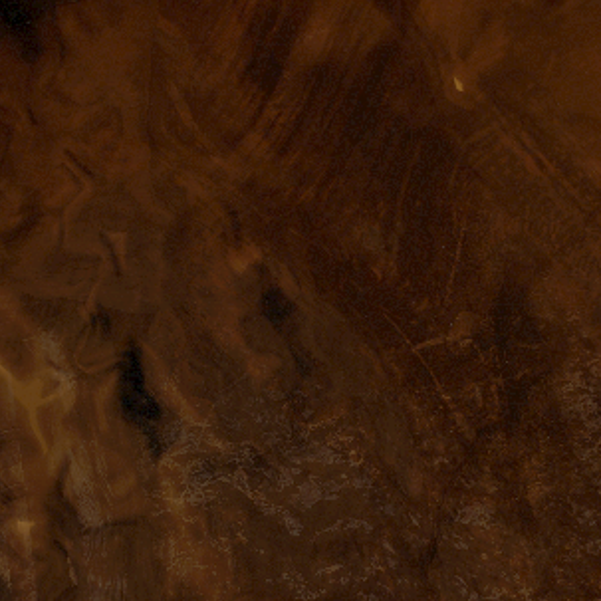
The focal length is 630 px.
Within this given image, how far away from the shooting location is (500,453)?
2.40 meters

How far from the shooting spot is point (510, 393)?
2493 millimetres

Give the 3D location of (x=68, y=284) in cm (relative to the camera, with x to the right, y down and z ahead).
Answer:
(-106, -6, 285)

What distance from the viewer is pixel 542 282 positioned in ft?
8.61

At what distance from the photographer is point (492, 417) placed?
242 cm

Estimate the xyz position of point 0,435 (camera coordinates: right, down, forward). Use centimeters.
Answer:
(-145, 66, 291)

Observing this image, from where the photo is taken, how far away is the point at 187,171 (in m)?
2.31

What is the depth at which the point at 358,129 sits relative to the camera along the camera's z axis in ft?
7.09

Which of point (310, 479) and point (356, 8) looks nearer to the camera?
point (356, 8)

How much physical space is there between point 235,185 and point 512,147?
1001mm

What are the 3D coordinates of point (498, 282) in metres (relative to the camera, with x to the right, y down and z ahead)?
(0.76, -0.05, 2.57)

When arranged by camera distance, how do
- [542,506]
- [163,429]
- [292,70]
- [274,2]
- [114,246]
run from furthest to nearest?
[163,429]
[114,246]
[542,506]
[292,70]
[274,2]

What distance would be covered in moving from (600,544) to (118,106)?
2.31 meters

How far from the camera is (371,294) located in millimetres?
2402

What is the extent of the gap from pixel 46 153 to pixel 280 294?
3.55ft

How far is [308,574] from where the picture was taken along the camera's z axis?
9.16 feet

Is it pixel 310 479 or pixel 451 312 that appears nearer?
pixel 451 312

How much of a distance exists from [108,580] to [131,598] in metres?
0.12

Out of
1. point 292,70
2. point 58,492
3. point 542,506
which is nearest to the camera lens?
point 292,70

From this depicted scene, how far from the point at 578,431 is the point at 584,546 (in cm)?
43

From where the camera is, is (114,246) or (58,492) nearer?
(114,246)

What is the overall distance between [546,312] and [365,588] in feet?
4.53

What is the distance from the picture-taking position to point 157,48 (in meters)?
1.95
